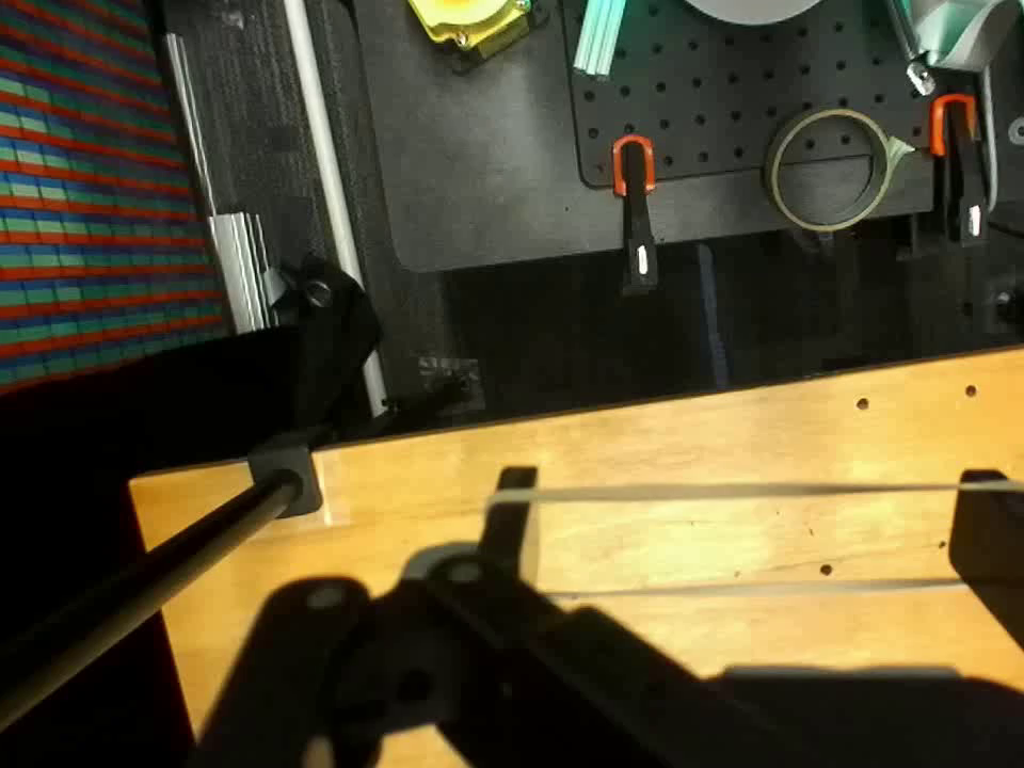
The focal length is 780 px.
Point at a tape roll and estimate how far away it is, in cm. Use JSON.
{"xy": [889, 147], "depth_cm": 55.5}
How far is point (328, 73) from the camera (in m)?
1.479
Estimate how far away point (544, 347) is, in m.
1.584
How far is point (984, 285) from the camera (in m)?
1.564
